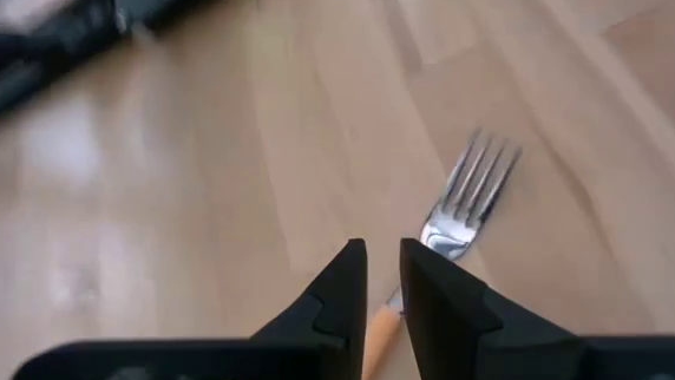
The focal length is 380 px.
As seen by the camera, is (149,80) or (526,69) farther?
(149,80)

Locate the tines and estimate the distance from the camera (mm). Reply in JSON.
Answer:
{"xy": [471, 196], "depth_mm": 181}

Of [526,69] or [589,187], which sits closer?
[589,187]

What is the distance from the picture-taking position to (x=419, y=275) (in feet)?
0.27

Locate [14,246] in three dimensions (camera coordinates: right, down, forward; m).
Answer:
(-0.274, 0.048, 0.331)

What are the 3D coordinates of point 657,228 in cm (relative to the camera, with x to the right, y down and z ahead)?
(12.9, 1.5, 14.6)

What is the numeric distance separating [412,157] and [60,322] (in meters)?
0.27

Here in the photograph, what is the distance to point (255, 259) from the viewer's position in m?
0.22

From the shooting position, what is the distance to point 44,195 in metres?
0.34

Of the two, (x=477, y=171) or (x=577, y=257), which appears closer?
(x=577, y=257)

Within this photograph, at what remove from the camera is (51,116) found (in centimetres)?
37.3

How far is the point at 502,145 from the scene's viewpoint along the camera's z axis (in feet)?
0.60

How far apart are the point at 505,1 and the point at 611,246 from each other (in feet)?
0.46

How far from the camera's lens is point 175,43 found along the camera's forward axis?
12.76 inches

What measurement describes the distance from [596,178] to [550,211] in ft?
0.08

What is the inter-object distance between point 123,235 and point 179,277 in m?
0.07

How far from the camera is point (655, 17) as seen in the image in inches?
6.69

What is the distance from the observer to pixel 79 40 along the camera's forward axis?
1.140 feet
